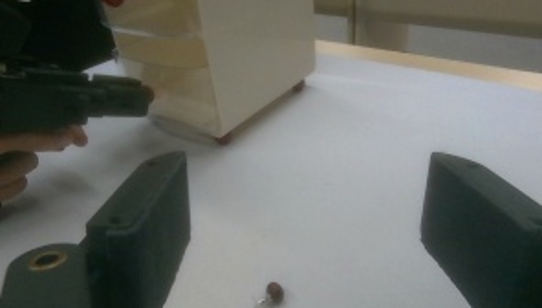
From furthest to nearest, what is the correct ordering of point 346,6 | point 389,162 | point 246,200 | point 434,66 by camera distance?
point 346,6 > point 434,66 > point 389,162 > point 246,200

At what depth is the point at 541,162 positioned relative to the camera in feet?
0.98

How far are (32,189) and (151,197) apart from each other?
1.008ft

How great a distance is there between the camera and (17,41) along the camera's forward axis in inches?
10.19

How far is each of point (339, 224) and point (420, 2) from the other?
1.55 meters

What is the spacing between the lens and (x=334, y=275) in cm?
23.0

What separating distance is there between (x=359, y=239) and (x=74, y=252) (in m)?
0.21

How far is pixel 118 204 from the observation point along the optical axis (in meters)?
0.08

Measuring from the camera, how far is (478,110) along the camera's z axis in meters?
0.37

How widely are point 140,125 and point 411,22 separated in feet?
4.94

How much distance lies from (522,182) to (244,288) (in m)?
0.21

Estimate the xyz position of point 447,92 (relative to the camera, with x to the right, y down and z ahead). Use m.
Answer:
(0.181, -0.063, 0.406)

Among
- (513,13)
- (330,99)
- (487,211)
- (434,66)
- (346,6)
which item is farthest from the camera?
(346,6)

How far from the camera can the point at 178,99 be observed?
340 mm

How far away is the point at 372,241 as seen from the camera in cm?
25.0

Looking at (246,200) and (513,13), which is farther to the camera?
(513,13)

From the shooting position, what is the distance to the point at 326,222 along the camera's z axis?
10.49 inches

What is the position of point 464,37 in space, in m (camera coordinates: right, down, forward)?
(0.754, -0.454, 1.542)

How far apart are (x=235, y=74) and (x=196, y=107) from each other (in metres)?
0.04

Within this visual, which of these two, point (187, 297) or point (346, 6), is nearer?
point (187, 297)

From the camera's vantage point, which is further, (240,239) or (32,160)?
(32,160)

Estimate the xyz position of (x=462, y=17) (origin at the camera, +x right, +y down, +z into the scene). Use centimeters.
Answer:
(72.9, -51.9, 150.3)

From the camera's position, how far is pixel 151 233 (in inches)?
2.91
